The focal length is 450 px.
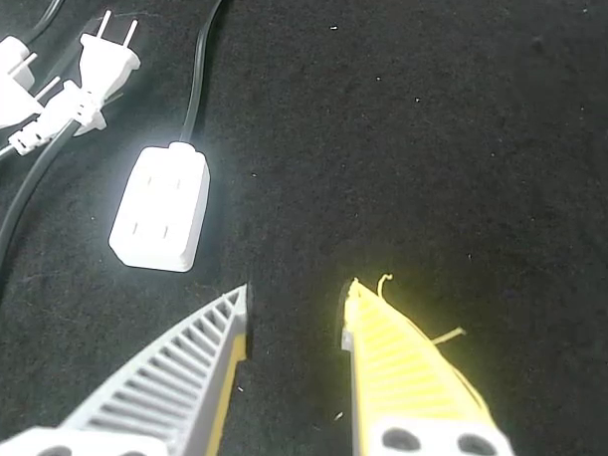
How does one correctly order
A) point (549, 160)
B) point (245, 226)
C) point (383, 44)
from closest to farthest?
point (245, 226) → point (549, 160) → point (383, 44)

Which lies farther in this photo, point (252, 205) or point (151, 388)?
point (252, 205)

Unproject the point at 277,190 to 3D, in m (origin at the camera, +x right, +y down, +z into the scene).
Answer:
(-0.012, -0.017, 0.204)

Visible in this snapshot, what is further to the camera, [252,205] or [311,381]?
[252,205]

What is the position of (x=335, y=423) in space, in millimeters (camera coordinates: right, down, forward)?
(12, 72, 168)

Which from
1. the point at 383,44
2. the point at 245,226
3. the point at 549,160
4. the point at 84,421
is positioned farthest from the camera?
the point at 383,44

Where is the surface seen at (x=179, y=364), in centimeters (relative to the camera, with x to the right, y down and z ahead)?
(-2.6, 2.8, 9.4)

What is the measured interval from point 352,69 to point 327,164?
5.9cm

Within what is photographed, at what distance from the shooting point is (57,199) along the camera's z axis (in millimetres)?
197

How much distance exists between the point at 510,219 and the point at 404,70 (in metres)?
0.093

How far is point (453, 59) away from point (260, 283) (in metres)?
0.157

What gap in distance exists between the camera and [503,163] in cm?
21.6

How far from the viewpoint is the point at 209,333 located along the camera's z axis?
10.9 centimetres

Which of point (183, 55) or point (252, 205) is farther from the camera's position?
point (183, 55)

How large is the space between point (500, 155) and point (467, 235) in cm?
4.7

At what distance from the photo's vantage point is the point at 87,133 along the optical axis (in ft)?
0.687

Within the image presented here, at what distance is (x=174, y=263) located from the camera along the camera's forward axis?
0.579ft

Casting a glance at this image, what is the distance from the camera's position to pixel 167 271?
7.34 inches

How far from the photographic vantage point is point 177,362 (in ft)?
0.313

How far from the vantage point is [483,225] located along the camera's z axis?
0.664 ft

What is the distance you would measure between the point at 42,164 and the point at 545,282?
0.712ft

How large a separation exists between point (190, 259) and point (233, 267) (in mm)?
18

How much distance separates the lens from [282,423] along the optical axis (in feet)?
0.549
